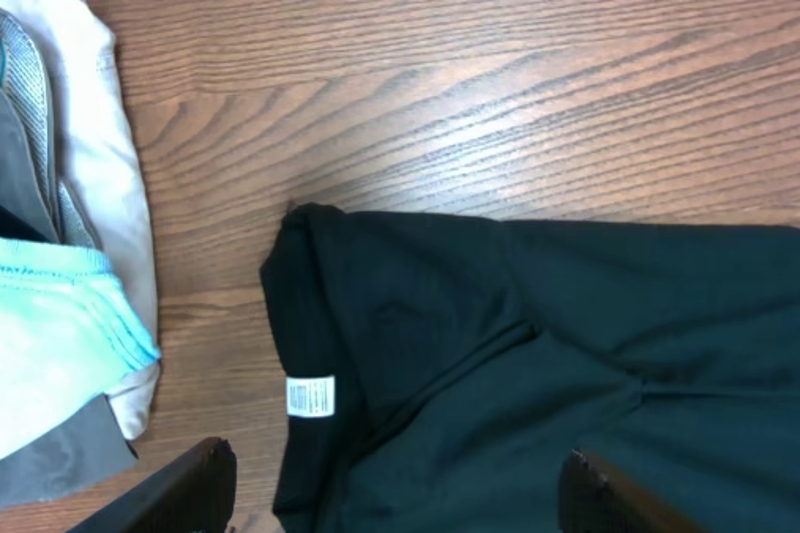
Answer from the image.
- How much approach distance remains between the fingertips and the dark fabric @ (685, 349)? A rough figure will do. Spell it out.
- Twenty-three centimetres.
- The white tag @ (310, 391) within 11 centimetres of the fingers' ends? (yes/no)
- No.
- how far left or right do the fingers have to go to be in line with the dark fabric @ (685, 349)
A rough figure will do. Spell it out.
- Right twenty centimetres.
